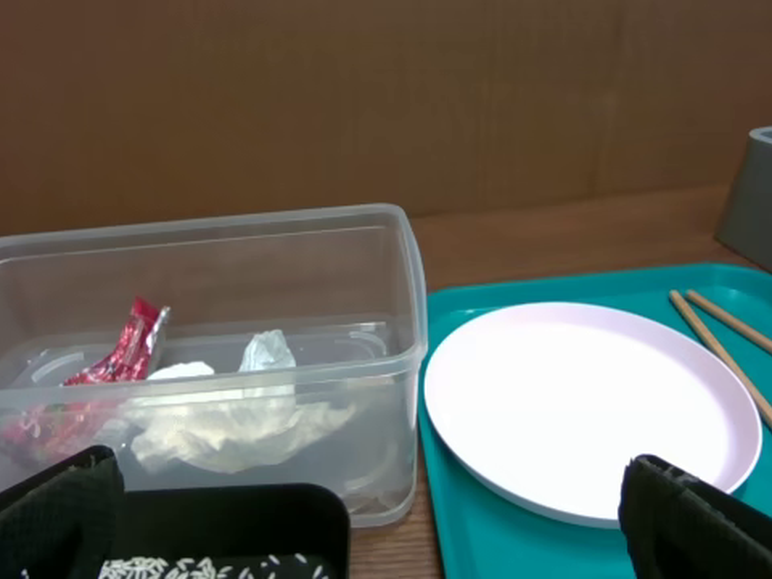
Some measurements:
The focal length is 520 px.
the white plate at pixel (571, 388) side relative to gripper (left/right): right
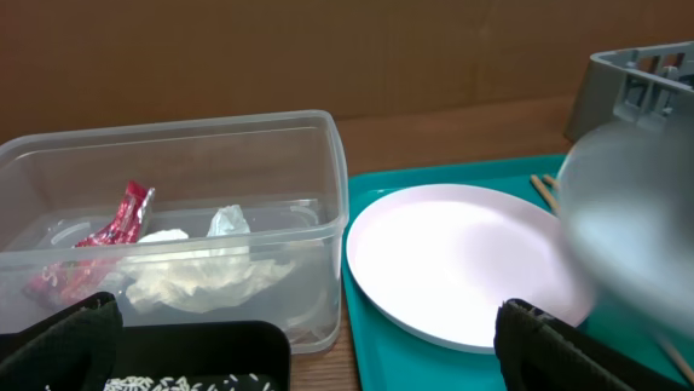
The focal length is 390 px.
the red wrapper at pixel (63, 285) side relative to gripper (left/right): left
